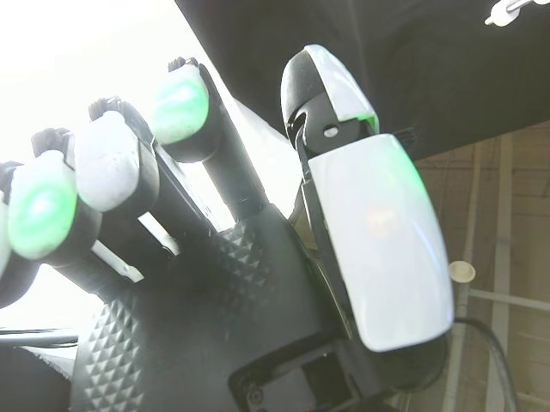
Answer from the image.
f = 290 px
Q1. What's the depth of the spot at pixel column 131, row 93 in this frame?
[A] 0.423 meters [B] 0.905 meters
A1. [A] 0.423 meters

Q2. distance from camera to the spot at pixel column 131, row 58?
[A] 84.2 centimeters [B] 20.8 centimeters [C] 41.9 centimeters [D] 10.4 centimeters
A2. [C] 41.9 centimeters

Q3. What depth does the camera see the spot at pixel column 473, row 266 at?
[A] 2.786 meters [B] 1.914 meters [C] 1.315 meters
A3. [B] 1.914 meters

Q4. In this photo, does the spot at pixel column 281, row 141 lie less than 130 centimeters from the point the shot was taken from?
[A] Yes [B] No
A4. [A] Yes

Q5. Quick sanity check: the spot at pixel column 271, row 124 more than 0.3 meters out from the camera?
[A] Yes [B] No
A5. [A] Yes

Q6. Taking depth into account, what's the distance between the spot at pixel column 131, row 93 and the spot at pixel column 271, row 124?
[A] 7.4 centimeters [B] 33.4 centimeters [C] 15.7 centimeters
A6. [B] 33.4 centimeters

